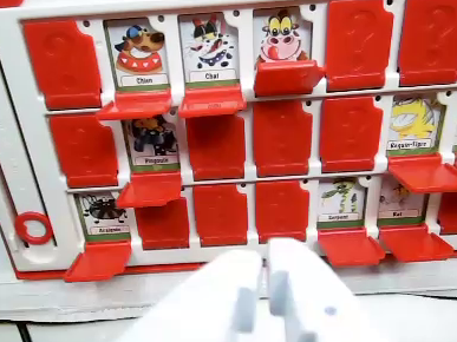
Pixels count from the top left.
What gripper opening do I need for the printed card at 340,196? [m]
0.024 m
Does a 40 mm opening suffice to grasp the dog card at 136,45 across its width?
yes
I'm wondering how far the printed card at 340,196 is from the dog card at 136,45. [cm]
12.5 cm
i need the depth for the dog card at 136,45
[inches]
7.2 in
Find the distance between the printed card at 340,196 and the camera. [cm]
21.6 cm
